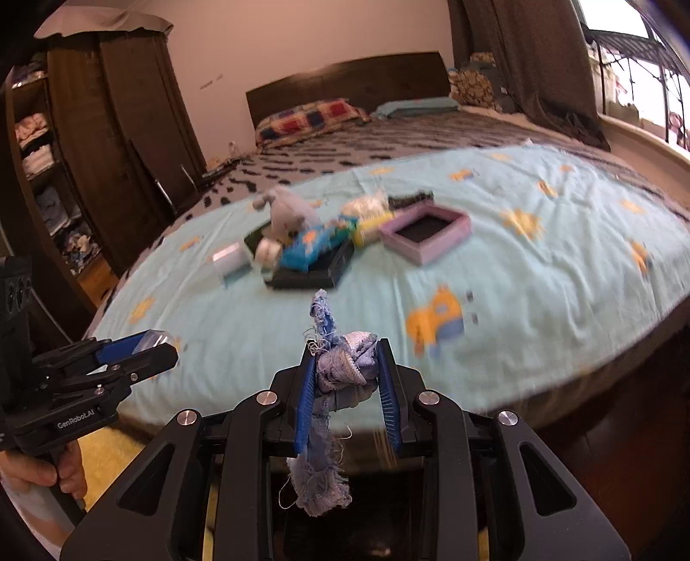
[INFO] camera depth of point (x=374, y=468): 225mm
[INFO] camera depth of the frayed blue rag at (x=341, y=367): 104mm
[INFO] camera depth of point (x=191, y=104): 1509mm
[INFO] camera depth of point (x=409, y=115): 1317mm
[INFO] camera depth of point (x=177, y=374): 228mm
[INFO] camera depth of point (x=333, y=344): 112mm
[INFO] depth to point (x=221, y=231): 512mm
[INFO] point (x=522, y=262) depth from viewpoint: 206mm
